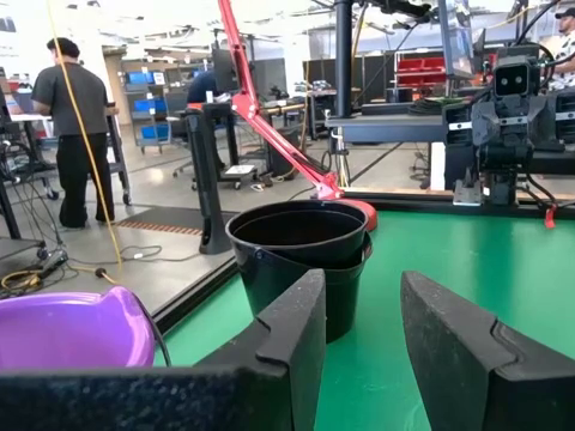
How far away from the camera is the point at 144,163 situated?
553.2cm

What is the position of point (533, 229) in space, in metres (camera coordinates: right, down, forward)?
(0.406, 0.023, 0.599)

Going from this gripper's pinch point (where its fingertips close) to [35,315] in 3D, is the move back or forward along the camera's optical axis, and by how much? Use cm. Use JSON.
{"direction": "forward", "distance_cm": 13.7}

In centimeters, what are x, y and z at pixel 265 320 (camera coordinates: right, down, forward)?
(-0.4, 2.0, 7.5)

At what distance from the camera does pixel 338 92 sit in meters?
1.18

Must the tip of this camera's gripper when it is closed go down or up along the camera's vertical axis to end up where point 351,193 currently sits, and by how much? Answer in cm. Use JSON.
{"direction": "up", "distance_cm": 6.9}

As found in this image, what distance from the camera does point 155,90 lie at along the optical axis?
5.28 m

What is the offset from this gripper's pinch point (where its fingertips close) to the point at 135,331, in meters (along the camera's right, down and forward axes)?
(-0.096, 0.037, 0.090)

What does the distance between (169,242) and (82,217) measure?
1.07 meters

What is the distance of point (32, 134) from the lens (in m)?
3.53

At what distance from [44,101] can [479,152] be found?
334.9 cm

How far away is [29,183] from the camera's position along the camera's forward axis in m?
3.72

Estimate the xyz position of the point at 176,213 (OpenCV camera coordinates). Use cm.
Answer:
(-105.3, -1.7, 387.4)

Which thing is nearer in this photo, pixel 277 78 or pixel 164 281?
pixel 164 281

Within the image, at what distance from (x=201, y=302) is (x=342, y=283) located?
21.2 cm

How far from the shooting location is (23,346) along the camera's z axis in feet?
0.81

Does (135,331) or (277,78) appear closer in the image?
(135,331)

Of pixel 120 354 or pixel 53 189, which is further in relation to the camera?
pixel 53 189

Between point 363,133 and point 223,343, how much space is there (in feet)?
2.81

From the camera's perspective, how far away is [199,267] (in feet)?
8.76

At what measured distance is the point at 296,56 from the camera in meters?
5.02

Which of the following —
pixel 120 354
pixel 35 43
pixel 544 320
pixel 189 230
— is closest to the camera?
pixel 120 354

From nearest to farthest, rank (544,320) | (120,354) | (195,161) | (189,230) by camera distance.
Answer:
(120,354) < (544,320) < (195,161) < (189,230)

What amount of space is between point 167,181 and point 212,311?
4.95 metres

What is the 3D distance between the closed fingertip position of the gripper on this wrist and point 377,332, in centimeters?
31.2

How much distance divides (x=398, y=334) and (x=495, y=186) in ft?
1.42

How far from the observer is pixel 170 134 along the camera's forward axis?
501.9 centimetres
